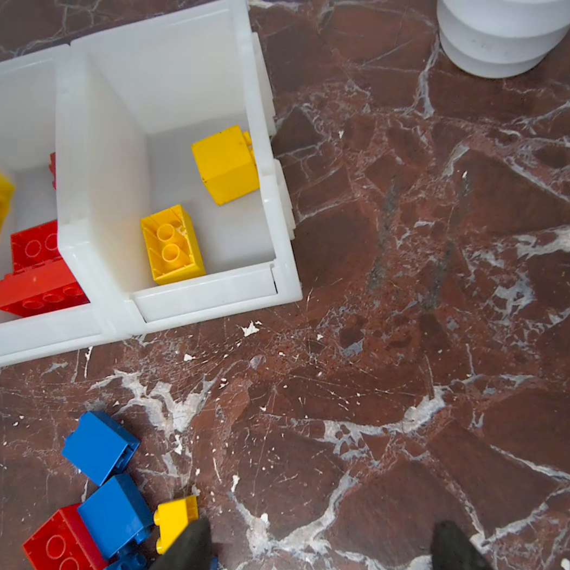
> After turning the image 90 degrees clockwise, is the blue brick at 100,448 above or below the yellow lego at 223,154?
above
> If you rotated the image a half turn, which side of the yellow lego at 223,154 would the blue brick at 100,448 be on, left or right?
right
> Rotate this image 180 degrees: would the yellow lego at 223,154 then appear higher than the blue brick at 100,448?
no
